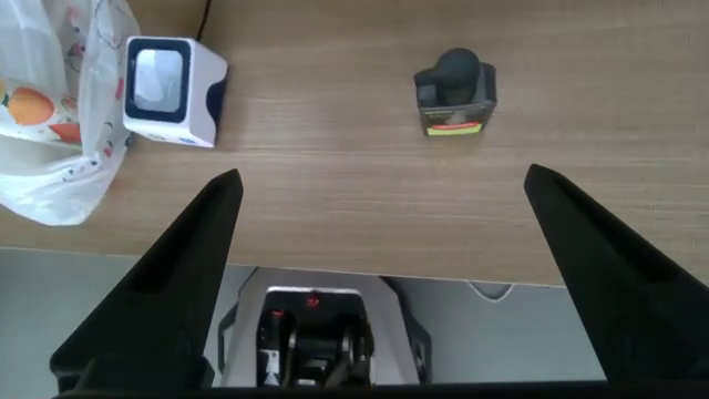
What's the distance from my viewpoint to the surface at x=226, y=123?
0.435 metres
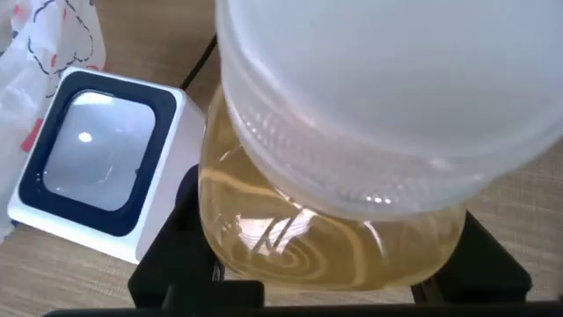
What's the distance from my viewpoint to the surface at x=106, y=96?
0.174 metres
